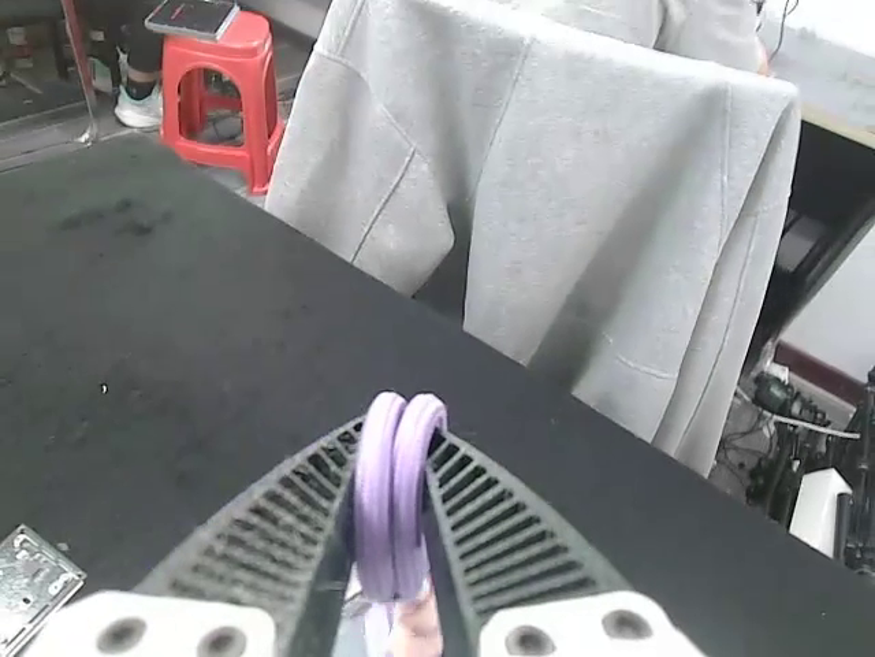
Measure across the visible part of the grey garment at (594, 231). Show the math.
Real size ≈ 57.2 cm
Opposite edges: (285, 135), (764, 285)
Size in pixels = sqrt((764 - 285)^2 + (285 - 135)^2) = 502 px
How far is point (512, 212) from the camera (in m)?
0.68
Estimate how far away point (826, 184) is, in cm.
154.5
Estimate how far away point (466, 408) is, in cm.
52.6
